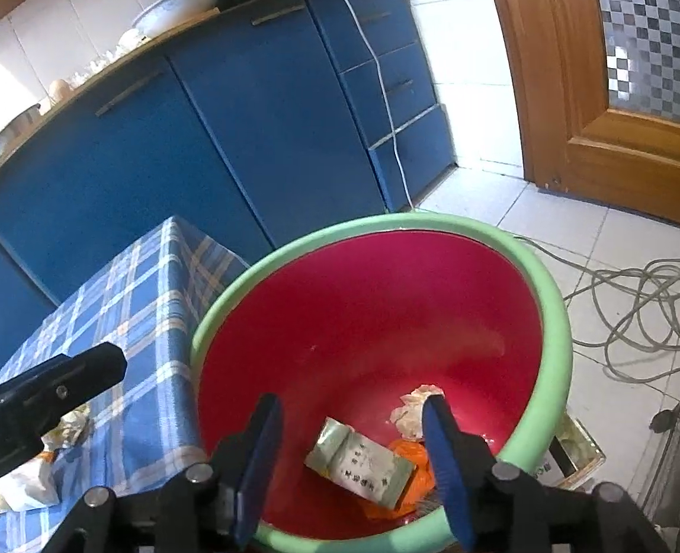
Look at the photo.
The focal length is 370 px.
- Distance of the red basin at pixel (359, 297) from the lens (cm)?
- 33 cm
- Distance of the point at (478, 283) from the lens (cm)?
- 25 cm
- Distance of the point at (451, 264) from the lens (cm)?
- 27 cm
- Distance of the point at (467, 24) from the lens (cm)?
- 85 cm
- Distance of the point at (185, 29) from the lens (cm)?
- 56 cm
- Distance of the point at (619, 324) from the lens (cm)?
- 63 cm
